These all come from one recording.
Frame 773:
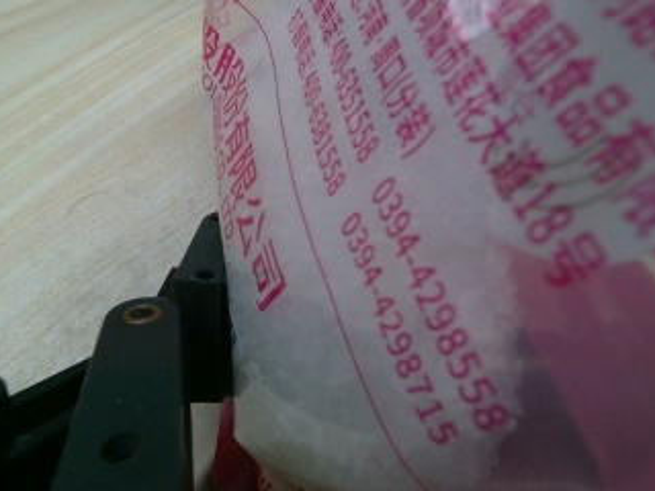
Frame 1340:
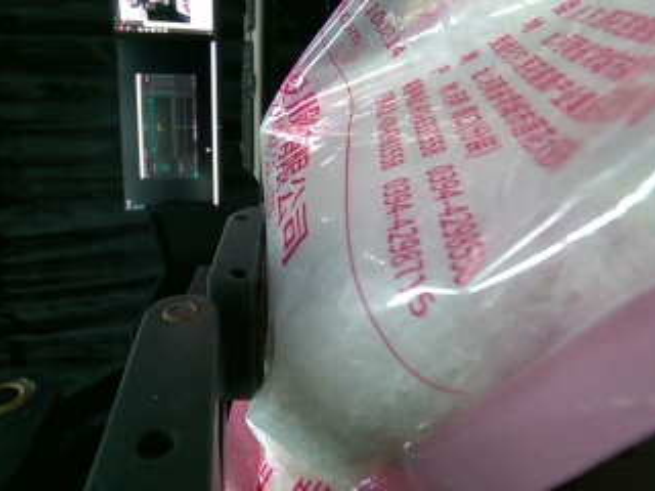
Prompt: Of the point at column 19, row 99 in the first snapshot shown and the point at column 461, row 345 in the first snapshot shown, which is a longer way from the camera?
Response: The point at column 19, row 99 in the first snapshot shown

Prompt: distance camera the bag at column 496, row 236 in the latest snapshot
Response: 6.9 cm

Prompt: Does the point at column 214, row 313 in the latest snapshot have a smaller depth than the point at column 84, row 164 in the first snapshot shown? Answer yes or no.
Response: Yes

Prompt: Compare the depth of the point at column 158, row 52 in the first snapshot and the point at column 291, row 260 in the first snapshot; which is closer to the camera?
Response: The point at column 291, row 260 in the first snapshot

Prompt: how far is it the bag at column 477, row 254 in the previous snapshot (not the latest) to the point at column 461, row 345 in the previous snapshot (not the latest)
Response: 1.1 cm

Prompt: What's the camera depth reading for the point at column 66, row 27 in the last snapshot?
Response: 168.2 cm

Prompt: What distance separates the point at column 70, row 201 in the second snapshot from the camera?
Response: 184.9 cm

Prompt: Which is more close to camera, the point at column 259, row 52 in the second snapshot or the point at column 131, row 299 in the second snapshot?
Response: The point at column 259, row 52 in the second snapshot

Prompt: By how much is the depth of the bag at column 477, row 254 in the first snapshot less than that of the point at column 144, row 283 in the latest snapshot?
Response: 192.9 cm

